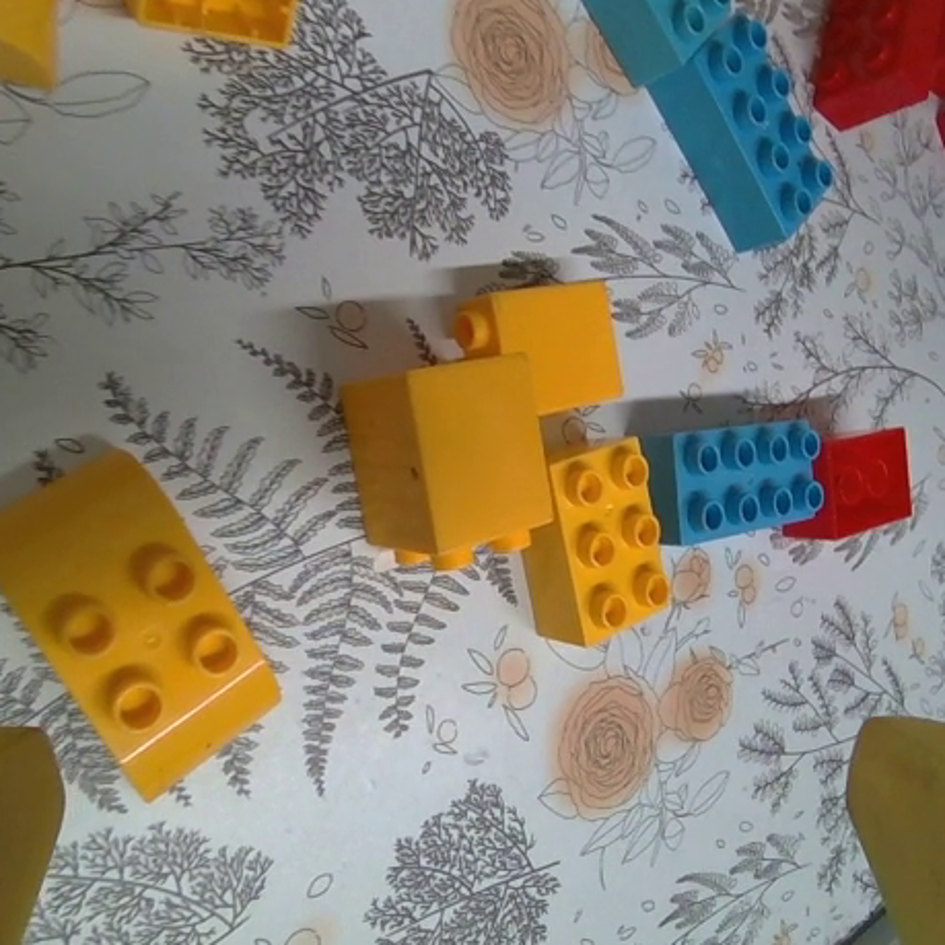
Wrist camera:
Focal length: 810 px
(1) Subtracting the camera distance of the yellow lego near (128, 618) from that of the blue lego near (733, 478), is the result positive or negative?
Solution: positive
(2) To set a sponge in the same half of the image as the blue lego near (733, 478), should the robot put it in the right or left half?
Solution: right
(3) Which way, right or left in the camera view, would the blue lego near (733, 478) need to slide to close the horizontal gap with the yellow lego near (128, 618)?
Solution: left
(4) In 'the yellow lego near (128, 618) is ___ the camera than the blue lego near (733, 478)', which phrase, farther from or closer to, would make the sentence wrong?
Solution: farther from
